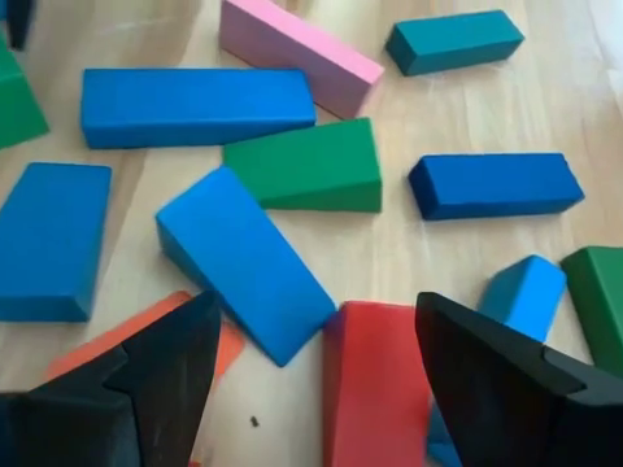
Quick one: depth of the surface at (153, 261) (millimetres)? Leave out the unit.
143
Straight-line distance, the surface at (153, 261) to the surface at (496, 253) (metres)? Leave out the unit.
0.136
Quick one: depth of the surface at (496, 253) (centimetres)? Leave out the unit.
18.0
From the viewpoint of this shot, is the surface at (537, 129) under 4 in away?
no
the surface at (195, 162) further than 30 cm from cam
no
